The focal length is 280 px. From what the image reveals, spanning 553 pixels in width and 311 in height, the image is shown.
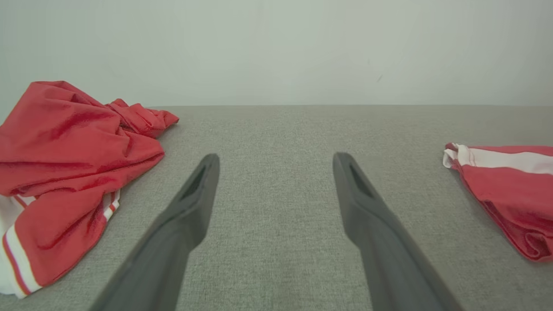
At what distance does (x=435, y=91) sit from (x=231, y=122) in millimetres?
504

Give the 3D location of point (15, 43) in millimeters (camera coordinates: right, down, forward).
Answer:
(-520, -225, 518)

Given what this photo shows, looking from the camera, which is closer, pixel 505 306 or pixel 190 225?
pixel 190 225

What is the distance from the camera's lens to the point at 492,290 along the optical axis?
0.19 metres

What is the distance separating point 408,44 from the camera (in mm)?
576

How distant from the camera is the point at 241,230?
226 mm

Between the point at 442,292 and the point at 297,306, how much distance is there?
5.67 inches

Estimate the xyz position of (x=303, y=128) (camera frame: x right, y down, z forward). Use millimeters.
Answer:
(36, -35, 370)

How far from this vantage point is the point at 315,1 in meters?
0.52

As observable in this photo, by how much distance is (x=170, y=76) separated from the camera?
571mm

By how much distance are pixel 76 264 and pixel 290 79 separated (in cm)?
49.6

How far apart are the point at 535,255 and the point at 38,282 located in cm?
36.3

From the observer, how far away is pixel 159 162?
303mm

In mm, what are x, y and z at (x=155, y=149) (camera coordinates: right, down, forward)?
(-131, -6, 298)

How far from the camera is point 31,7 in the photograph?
1.609ft

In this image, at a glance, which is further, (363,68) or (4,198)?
(363,68)

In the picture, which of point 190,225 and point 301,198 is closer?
point 190,225

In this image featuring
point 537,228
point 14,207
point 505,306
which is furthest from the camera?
point 14,207

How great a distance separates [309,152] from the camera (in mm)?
317

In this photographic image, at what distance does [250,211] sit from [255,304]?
0.08m

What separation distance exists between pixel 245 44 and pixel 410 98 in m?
0.39

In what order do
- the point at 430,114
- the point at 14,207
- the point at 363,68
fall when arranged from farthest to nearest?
the point at 363,68 > the point at 430,114 > the point at 14,207

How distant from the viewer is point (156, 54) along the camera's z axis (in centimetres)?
54.8
